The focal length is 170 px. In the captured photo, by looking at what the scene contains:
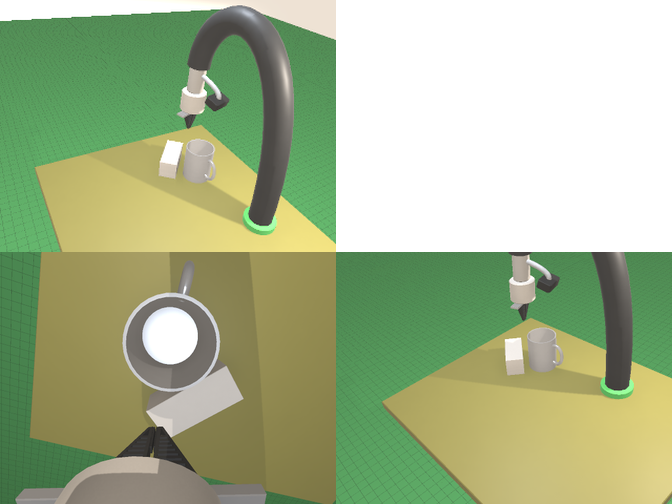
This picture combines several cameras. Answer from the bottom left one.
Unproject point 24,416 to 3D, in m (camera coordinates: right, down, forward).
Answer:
(-0.878, 0.240, 1.083)

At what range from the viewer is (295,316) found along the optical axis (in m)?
0.25

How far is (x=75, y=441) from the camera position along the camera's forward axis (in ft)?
1.03

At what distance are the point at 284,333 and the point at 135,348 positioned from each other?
223mm

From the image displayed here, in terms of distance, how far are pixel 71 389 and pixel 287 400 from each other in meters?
0.36

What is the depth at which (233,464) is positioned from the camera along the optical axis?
33.1 centimetres

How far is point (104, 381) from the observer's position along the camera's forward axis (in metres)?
0.28

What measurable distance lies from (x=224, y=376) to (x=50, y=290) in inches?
10.17

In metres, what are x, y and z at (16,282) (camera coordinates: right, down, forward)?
(-0.723, -0.457, 0.861)

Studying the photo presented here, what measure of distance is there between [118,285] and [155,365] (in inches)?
4.62

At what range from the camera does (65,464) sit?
119.7cm

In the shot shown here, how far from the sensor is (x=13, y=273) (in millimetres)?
850

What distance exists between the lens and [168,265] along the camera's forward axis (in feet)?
0.76

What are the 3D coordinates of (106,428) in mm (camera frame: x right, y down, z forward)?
(-108, 89, 306)

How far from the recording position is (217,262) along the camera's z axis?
0.23 m

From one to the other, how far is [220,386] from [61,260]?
0.26 meters

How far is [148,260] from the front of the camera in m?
0.23
